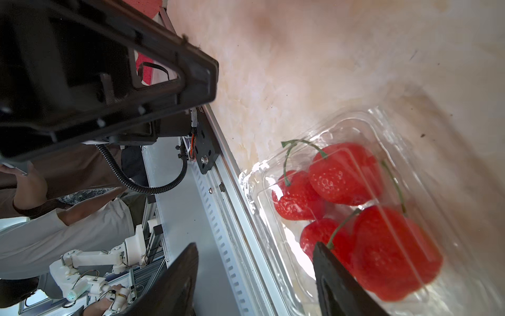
Q1. How far is the fingertip position from the small glossy red strawberry at (318,232)?
a) 0.095m b) 0.052m
A1. b) 0.052m

Q2. Work out how far the gripper fingertips are from the container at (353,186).
a) 0.070m b) 0.049m
A2. a) 0.070m

